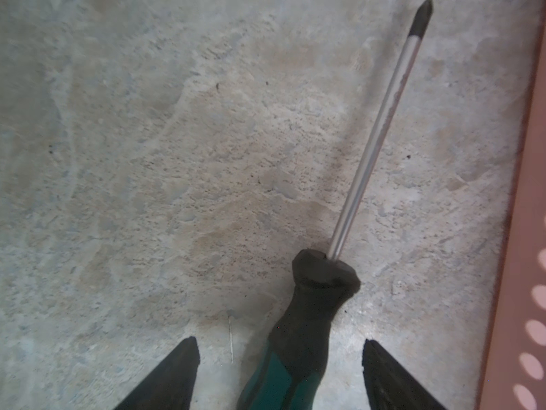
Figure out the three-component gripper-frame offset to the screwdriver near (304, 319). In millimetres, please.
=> 9 millimetres right / 7 millimetres up / 4 millimetres forward
